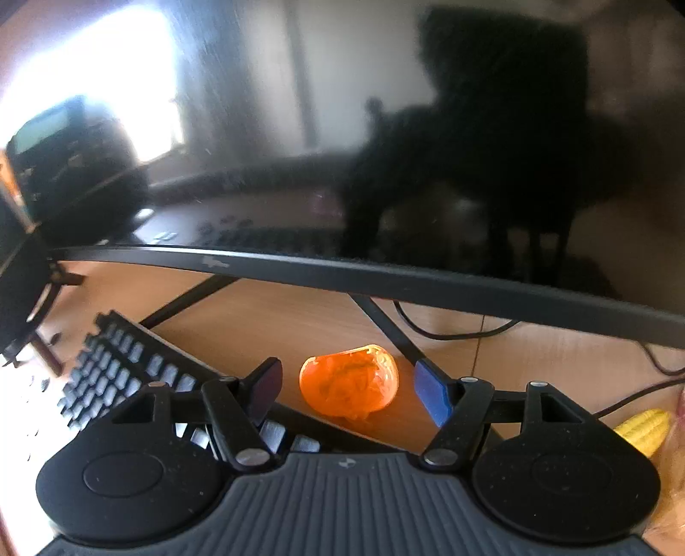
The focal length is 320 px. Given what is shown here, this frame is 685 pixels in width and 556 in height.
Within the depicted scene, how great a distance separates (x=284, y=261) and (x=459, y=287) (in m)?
0.082

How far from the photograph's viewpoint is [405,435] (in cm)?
16.8

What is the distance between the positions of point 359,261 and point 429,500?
0.349 feet

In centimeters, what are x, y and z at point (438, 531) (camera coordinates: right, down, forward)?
(1.4, 3.7, 3.6)

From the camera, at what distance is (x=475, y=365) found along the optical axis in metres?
0.189

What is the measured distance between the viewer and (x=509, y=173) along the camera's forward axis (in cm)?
9.5

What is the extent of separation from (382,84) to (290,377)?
0.182 meters

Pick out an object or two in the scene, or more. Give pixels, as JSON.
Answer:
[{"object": "yellow corn cob", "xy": [644, 430]}]

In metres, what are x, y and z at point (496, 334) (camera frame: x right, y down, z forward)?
(0.100, 0.032, 0.198)

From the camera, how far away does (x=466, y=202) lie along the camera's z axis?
10.7 centimetres

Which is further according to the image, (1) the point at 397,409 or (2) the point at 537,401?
(1) the point at 397,409

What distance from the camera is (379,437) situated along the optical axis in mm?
170

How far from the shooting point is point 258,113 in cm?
11.1

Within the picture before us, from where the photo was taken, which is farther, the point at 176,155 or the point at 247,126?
the point at 176,155

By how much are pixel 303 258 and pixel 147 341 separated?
156mm

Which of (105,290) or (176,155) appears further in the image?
(105,290)

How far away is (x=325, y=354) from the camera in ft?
0.710

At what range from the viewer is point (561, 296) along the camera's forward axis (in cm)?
10.6
